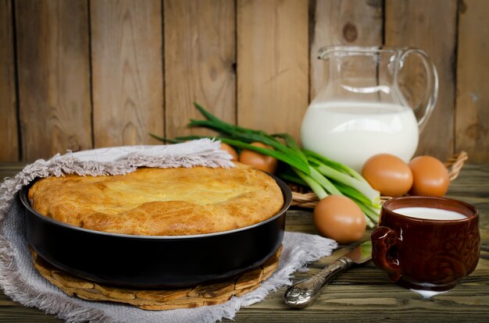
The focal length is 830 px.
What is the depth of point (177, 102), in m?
1.312
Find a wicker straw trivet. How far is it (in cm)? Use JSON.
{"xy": [160, 296], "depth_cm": 72.8}
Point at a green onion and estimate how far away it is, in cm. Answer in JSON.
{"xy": [297, 162], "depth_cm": 103.1}
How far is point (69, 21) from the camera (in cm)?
127.1
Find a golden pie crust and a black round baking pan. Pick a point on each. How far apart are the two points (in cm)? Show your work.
Golden pie crust: at (160, 200), depth ~ 77.3 cm
Black round baking pan: at (152, 251), depth ~ 70.3 cm
Offset in the image plane ~ 4.0 cm
Depth offset = 77.3 - 70.3 = 7.0 cm
Straight-line distance = sqrt(offset in the image plane**2 + depth offset**2) = sqrt(4.0**2 + 7.0**2) = 8.1 cm
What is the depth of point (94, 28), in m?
1.275
